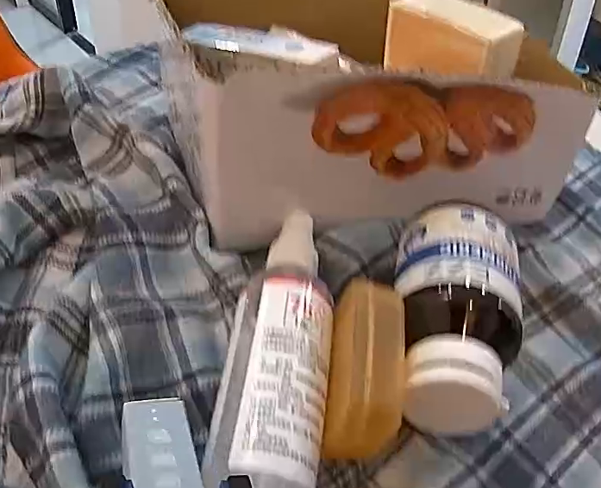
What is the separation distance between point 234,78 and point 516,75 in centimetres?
20.4

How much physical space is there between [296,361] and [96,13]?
1688 mm

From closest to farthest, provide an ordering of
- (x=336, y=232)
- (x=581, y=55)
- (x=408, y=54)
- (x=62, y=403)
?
(x=62, y=403)
(x=336, y=232)
(x=408, y=54)
(x=581, y=55)

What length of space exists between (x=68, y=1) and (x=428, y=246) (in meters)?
2.55

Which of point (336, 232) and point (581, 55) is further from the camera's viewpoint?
point (581, 55)

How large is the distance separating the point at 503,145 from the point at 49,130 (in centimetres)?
25.8

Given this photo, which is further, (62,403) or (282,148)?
(282,148)

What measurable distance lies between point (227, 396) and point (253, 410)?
14 millimetres

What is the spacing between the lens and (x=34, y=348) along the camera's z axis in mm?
175

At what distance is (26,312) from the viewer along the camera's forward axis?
8.44 inches

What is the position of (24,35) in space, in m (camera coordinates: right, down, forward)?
(-1.299, -1.129, 2.290)

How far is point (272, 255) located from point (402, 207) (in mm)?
77

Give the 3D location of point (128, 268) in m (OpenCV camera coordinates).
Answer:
(-0.075, 0.010, 0.224)

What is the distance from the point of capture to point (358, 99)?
210 mm

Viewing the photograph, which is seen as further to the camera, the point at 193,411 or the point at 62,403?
the point at 193,411

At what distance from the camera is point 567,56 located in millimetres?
2073

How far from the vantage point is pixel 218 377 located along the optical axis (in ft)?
0.67

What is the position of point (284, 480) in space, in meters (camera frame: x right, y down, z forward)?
(-0.003, 0.069, 0.144)

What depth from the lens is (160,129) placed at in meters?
0.32

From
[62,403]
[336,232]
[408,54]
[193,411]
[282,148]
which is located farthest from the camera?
[408,54]

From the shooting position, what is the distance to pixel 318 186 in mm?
237

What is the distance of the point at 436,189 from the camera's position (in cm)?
26.0

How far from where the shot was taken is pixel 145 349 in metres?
0.20
